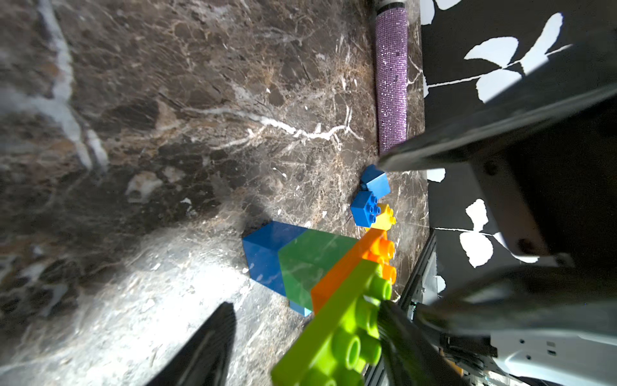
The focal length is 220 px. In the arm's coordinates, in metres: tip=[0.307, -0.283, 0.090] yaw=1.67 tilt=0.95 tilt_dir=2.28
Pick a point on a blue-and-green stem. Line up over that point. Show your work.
Blue-and-green stem: at (283, 257)
Where the gripper would land: (303, 309)
Offset right in the picture: about 0.017 m, ignoring height (the point only appears left of the landing spot because of the viewpoint)
Offset up in the picture: about 0.012 m
Picture right, in the arm's axes = (cos(yaw), sin(yaw)) = (cos(1.67), sin(1.67)) = (-0.099, 0.995)
Picture up, in the arm's axes = (-sin(yaw), cos(yaw)) = (-0.995, -0.099)
Move = offset right * picture right + offset up * picture up = 0.017 * (-0.099, 0.995) + 0.012 * (-0.995, -0.099) = (-0.014, 0.016) m
New position = tip + move = (0.307, -0.283) + (-0.014, 0.016) = (0.293, -0.267) m
Length of the move = sqrt((-0.014)^2 + 0.016^2) = 0.021 m
Lined up to begin with (within 0.02 m)? 0.021 >= 0.02, so no
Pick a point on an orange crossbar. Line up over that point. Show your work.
Orange crossbar: at (347, 267)
Where the gripper would land: (303, 309)
Offset right in the picture: about 0.021 m
Offset up in the picture: about 0.015 m
Picture right, in the arm's axes = (cos(yaw), sin(yaw)) = (cos(1.67), sin(1.67)) = (-0.099, 0.995)
Picture up, in the arm's axes = (-sin(yaw), cos(yaw)) = (-0.995, -0.099)
Move = offset right * picture right + offset up * picture up = 0.021 * (-0.099, 0.995) + 0.015 * (-0.995, -0.099) = (-0.017, 0.019) m
New position = tip + move = (0.307, -0.283) + (-0.017, 0.019) = (0.290, -0.264) m
Length of the move = sqrt((-0.017)^2 + 0.019^2) = 0.025 m
Lined up to begin with (within 0.02 m)? 0.025 >= 0.02, so no
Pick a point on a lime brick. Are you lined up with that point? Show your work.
Lime brick: at (337, 335)
Where the gripper would land: (303, 309)
Offset right in the picture: about -0.008 m, ignoring height (the point only appears right of the landing spot because of the viewpoint)
Offset up in the picture: about 0.003 m
Picture right, in the arm's axes = (cos(yaw), sin(yaw)) = (cos(1.67), sin(1.67)) = (-0.099, 0.995)
Picture up, in the arm's axes = (-sin(yaw), cos(yaw)) = (-0.995, -0.099)
Move = offset right * picture right + offset up * picture up = -0.008 * (-0.099, 0.995) + 0.003 * (-0.995, -0.099) = (-0.002, -0.008) m
New position = tip + move = (0.307, -0.283) + (-0.002, -0.008) = (0.305, -0.291) m
Length of the move = sqrt((-0.002)^2 + (-0.008)^2) = 0.008 m
Lined up (within 0.02 m)? 0.008 < 0.02, so yes
